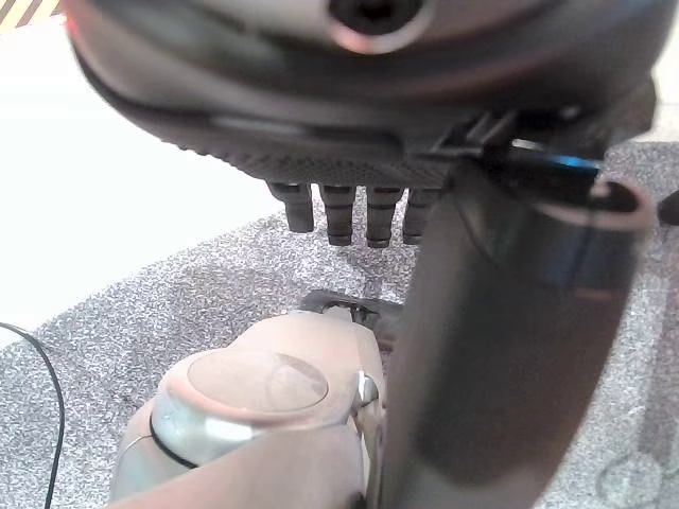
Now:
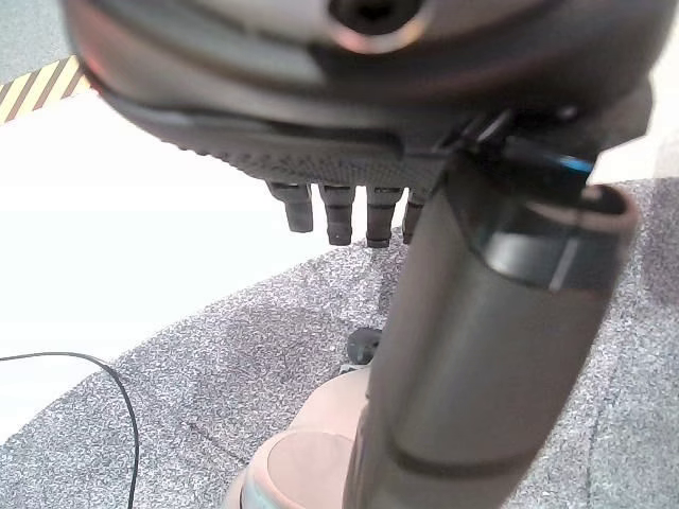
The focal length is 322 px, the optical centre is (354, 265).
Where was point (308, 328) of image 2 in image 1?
[257, 291]
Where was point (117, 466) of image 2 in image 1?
[40, 444]
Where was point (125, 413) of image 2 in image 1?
[49, 386]
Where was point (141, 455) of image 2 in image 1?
[68, 432]
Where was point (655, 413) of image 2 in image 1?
hidden
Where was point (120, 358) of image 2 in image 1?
[43, 326]
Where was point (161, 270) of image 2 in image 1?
[91, 228]
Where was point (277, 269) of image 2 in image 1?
[224, 230]
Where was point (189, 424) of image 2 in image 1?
[122, 397]
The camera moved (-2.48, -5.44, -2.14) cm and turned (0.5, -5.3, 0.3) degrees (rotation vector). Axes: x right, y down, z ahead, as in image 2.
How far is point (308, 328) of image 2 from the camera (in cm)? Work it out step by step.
Match in image 1: (257, 291)
Lens distortion: small
With the camera's turn undone = (257, 291) rotated by (-0.5, 5.3, -0.3) degrees = (289, 294)
Shift in y = 294 − 328 = -34 px
Pixels from centre = 294 − 265 = 29 px
Depth = (focal length × move down − pixels from centre × move ahead) / shift = (322 × (-5.44) − 29 × (-2.14)) / (-34) = (-1751.68 − (-62.06)) / (-34) = -1689.62 / (-34) = 49.7 cm
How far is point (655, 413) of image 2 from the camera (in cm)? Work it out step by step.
Match in image 1: hidden, so can't triangulate
Estimated depth ≈ 43.9 cm
